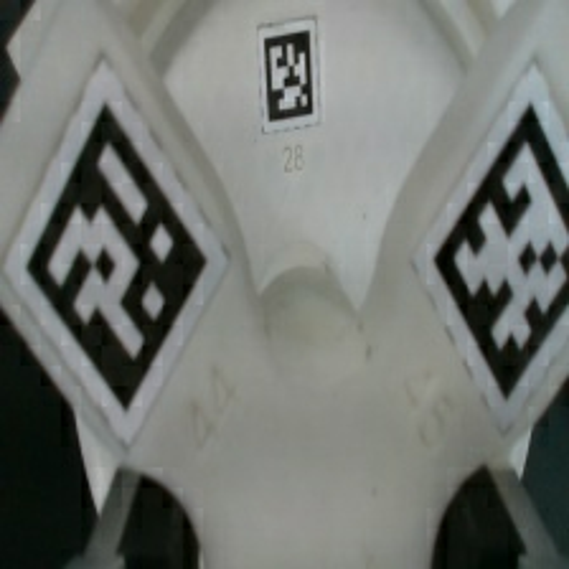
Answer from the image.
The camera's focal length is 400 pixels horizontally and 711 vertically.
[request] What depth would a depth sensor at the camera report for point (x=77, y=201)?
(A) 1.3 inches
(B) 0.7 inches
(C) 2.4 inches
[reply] (C) 2.4 inches
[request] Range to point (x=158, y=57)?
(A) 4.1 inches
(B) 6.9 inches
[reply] (B) 6.9 inches
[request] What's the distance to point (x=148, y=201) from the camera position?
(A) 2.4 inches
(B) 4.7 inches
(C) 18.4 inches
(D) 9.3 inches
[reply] (A) 2.4 inches
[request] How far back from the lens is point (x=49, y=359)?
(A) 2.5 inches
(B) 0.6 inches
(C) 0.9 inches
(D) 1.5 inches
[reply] (A) 2.5 inches
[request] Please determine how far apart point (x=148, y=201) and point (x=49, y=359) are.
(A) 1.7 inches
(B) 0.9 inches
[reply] (B) 0.9 inches
